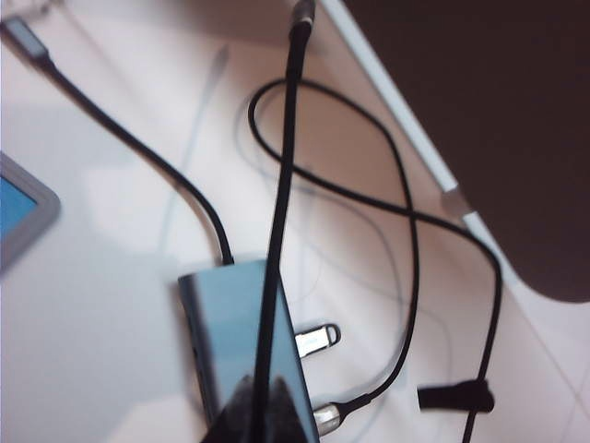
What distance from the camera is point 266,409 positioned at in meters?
0.08

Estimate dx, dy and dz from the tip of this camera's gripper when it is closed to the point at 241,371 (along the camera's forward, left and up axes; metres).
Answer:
(0.109, 0.020, -0.036)

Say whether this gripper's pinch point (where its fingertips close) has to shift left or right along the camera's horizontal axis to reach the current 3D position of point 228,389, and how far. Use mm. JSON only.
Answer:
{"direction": "left", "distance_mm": 25}

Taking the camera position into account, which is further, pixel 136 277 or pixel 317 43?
pixel 317 43

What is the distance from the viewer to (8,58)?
20.1cm

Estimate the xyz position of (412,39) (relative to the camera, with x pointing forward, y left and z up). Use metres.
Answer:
(0.286, -0.076, 0.123)

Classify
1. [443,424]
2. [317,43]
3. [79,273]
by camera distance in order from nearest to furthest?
[79,273], [443,424], [317,43]

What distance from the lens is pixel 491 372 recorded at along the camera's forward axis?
318 millimetres

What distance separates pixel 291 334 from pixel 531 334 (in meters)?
0.24

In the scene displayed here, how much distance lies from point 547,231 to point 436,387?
0.13m

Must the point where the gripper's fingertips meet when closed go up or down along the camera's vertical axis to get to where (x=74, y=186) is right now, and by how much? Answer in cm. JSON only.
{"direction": "up", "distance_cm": 5.3}

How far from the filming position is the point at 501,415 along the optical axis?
0.31 meters

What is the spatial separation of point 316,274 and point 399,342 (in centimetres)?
7.6

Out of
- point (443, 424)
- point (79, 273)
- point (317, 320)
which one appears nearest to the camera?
point (79, 273)

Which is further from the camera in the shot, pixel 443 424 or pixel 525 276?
pixel 525 276

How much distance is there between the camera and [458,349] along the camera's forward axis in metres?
0.31

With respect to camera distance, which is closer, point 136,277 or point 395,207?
point 136,277

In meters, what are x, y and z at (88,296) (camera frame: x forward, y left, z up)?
(0.194, 0.097, -0.035)

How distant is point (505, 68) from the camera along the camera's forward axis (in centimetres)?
25.6

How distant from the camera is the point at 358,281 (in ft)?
0.91

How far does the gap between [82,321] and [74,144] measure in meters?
0.09

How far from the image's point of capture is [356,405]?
0.789ft

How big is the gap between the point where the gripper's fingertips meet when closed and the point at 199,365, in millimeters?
119

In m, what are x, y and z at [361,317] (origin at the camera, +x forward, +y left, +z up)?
(0.270, -0.040, -0.063)

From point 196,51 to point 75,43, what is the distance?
0.07 m

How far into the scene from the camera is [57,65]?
0.21 meters

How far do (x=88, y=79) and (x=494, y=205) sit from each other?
27.8 centimetres
